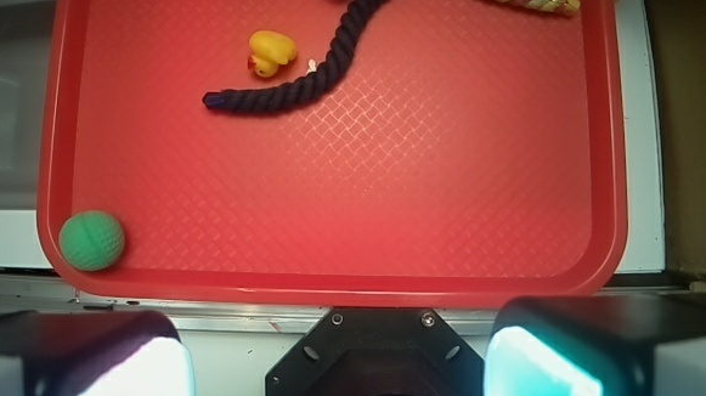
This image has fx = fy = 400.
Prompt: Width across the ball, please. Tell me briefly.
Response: The ball: about 0.045 metres.

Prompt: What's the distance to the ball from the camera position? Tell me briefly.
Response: Roughly 0.271 metres from the viewpoint.

